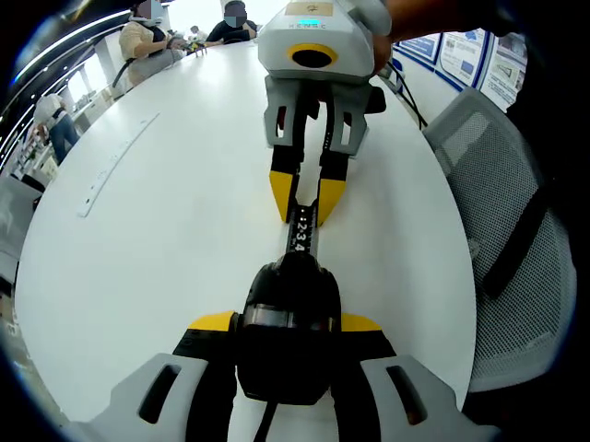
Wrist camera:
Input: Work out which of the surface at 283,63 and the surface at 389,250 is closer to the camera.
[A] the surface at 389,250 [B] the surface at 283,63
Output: B
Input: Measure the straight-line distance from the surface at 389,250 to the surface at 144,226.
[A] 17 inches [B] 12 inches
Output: B
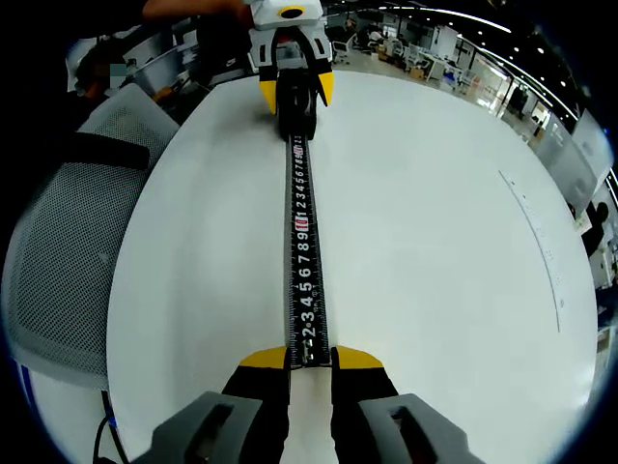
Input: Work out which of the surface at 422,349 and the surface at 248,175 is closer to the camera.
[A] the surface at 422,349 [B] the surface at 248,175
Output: A
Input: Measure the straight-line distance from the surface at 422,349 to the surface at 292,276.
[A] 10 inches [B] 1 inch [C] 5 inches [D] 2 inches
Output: C
